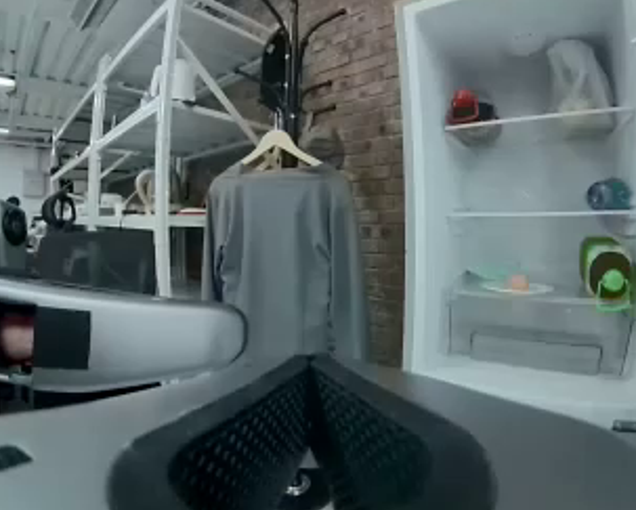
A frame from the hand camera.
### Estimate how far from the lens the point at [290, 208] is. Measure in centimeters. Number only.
86.3

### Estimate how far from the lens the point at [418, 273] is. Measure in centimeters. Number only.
59.7

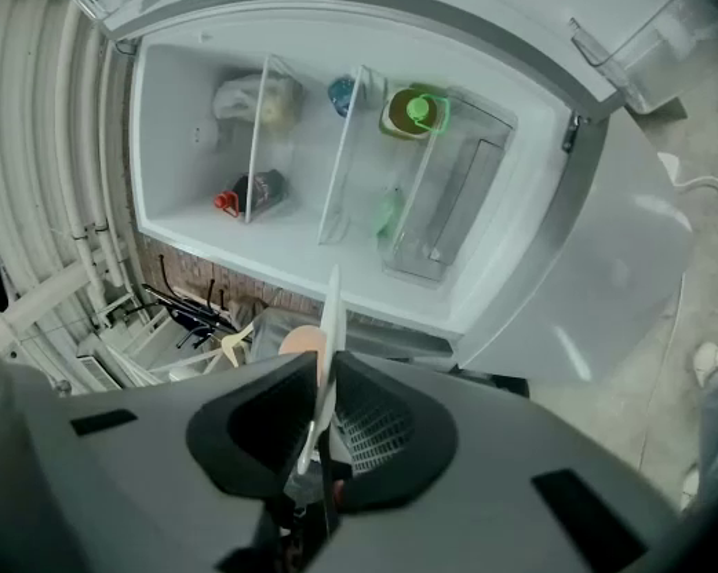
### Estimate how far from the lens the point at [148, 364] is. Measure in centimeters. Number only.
87.9

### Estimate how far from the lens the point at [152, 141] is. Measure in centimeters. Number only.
25.3

